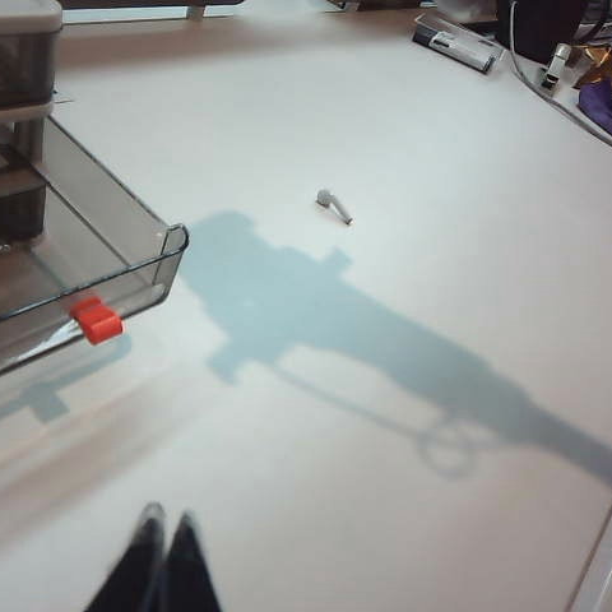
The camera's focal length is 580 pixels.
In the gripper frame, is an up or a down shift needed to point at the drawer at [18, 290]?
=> down
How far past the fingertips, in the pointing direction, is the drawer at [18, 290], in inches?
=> 10.3 inches
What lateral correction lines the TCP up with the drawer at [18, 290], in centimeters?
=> 12.4 centimeters to the left
